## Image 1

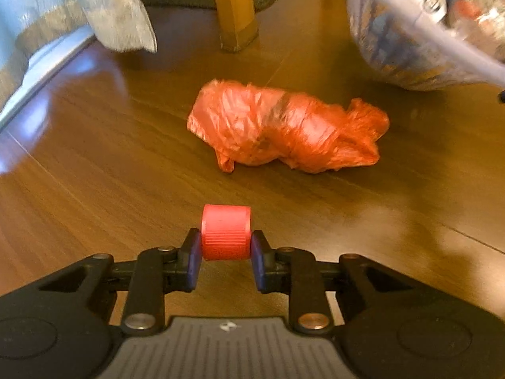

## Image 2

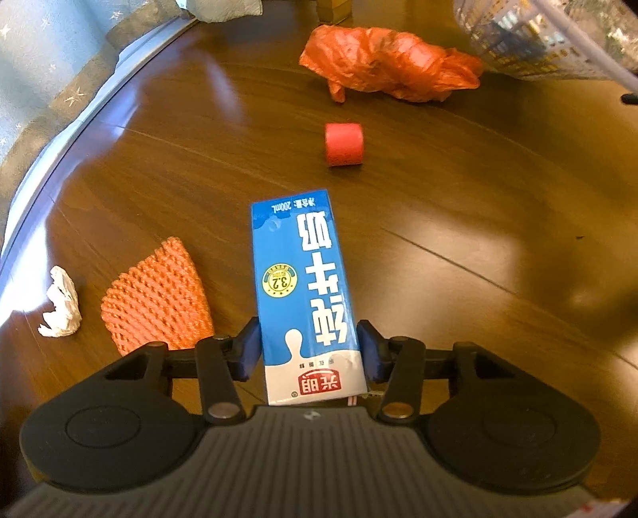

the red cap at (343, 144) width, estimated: 28 mm
